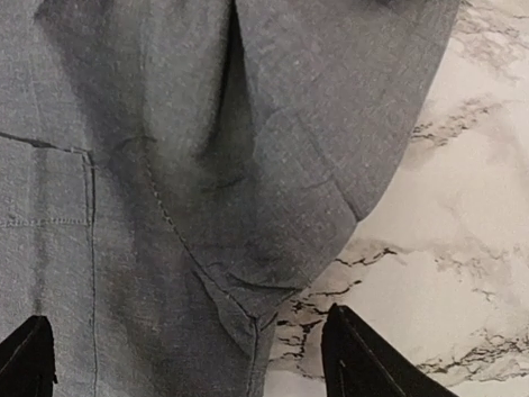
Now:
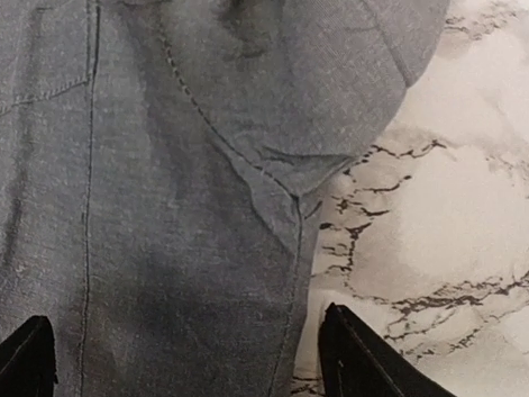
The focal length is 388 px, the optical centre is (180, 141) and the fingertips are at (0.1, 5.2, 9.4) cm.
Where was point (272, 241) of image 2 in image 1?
[234, 346]
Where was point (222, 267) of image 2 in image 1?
[193, 369]
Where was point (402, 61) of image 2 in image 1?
[354, 202]
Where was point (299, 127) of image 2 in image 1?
[258, 262]
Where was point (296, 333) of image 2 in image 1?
out of view
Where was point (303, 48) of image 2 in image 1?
[264, 200]
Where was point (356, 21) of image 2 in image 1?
[311, 179]
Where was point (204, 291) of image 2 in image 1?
[180, 386]
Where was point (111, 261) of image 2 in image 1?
[113, 355]
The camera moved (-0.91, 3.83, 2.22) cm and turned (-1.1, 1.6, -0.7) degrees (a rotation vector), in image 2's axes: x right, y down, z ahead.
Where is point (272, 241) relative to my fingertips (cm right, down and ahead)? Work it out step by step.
In image 1: (234, 346)
Lens distortion: too large to triangulate
Depth ≈ 9.0 cm
Right of the camera = (x - centre x) * depth / focal length = (272 - 180) * 9.0 / 388 = 2.1 cm
Down from the camera = (y - centre y) * depth / focal length = (241 - 141) * 9.0 / 388 = 2.3 cm
From the fingertips = (right, down, depth) - fingertips = (2.1, 2.3, 9.0) - (0.1, 5.2, 9.4) = (2.0, -2.9, -0.4) cm
Would closing now pinch that exact spot? no
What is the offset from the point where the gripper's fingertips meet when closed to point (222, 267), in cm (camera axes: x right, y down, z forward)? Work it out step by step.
In image 1: (193, 369)
Lens distortion: too large to triangulate
Depth ≈ 9.1 cm
Right of the camera ≈ 1.0 cm
Down from the camera ≈ 3.1 cm
From the fingertips = (right, down, depth) - fingertips = (1.0, 3.1, 9.1) - (0.1, 5.2, 9.4) = (0.9, -2.1, -0.3) cm
Would closing now pinch that exact spot? no
